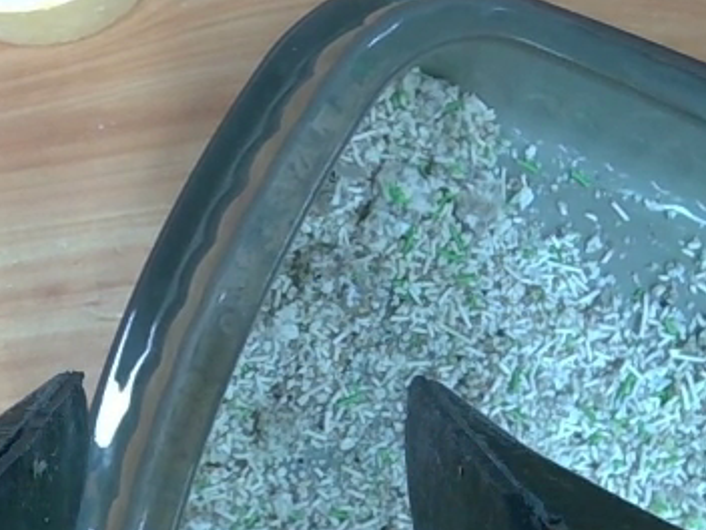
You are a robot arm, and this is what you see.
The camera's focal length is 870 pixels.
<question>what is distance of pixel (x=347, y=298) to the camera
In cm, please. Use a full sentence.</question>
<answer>The camera sees pixel (x=347, y=298) at a depth of 31.7 centimeters.</answer>
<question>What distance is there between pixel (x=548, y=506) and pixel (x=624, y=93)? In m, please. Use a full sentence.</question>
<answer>The direct distance between pixel (x=548, y=506) and pixel (x=624, y=93) works out to 0.172 meters.</answer>
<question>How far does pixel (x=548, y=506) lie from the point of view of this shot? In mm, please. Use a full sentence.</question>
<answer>In this image, the depth of pixel (x=548, y=506) is roughly 93 millimeters.</answer>
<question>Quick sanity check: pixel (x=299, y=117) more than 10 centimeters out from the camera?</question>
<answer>Yes.</answer>
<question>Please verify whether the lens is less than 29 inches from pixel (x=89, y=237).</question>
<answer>Yes.</answer>
